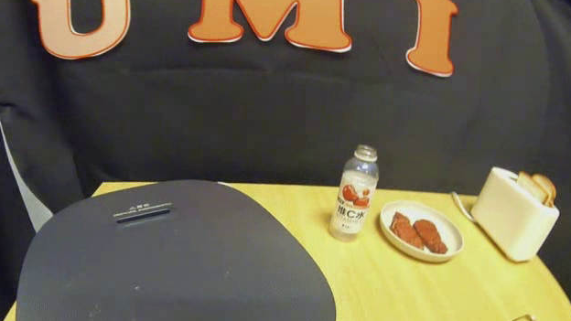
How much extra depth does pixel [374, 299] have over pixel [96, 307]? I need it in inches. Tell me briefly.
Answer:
That's about 9.4 inches.
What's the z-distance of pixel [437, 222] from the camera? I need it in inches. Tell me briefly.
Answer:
Around 23.3 inches.
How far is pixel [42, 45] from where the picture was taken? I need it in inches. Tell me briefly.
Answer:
Depth: 20.6 inches.
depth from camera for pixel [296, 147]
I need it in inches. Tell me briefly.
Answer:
Roughly 26.0 inches from the viewpoint.
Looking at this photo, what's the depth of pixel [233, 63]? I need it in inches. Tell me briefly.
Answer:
Maybe 22.4 inches.
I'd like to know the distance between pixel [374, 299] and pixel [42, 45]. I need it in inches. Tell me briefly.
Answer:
Approximately 38.2 inches.
